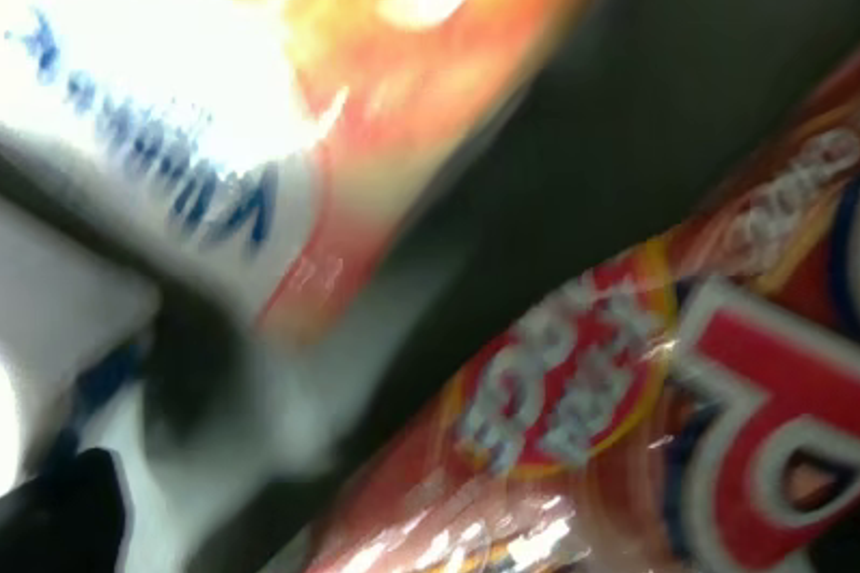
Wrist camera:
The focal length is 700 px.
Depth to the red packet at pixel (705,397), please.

around 2.9 inches

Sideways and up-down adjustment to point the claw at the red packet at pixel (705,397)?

1.0 inches to the right, then 1.0 inches up

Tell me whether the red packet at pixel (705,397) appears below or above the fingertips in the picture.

above

